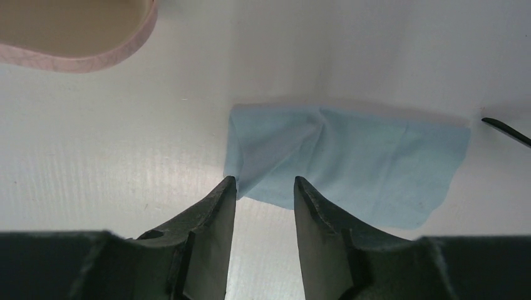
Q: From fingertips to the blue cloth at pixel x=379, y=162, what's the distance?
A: 2.7 in
